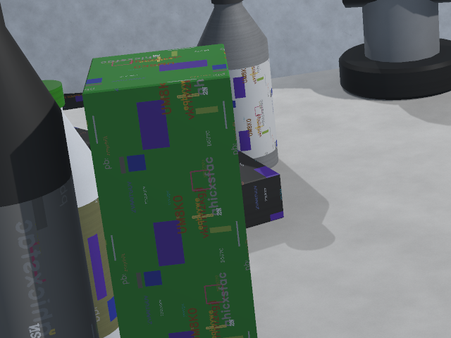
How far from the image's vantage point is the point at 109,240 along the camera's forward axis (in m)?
0.566

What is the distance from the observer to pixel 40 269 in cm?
57.8

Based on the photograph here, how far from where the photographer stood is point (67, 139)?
2.159 feet

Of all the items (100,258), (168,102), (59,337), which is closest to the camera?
(168,102)

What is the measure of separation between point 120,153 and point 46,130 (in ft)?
0.148

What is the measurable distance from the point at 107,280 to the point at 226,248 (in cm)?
14.5

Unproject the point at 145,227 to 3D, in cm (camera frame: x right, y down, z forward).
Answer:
(-4.3, 3.1, 56.5)

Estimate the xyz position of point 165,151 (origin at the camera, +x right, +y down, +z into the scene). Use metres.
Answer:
(-0.031, -0.009, 0.550)

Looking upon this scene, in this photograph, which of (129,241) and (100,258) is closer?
(129,241)

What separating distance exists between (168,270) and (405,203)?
36.2 centimetres

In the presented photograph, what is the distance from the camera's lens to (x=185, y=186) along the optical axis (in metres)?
0.557

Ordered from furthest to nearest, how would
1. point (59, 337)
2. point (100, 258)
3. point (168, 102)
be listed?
point (100, 258), point (59, 337), point (168, 102)

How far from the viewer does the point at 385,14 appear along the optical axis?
1.152 meters

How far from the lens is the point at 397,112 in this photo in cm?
111.4

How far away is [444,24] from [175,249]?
2951 millimetres

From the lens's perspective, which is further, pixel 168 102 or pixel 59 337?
pixel 59 337

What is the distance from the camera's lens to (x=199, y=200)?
1.839 ft

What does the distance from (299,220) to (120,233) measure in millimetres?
333

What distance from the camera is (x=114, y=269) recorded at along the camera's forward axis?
57.2 cm

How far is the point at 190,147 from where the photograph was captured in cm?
55.0

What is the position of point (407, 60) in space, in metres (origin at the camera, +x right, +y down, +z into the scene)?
(0.200, -0.119, 1.164)

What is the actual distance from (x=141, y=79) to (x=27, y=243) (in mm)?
109
